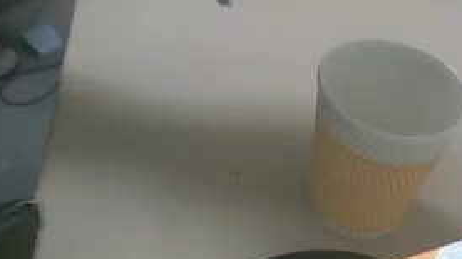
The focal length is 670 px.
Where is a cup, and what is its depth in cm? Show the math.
Position in the image: (392, 104)
Opposite edges: (382, 233), (396, 43)
Apparent size = sqrt((396 - 382)**2 + (233 - 43)**2) = 191 px
Physical size ~ 10.0 cm
Distance from the camera = focal length * physical size / apparent size = 670 * 10.0 / 191 = 35.1 cm
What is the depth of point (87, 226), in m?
0.354
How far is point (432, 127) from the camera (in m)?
0.322
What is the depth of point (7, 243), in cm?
8.6
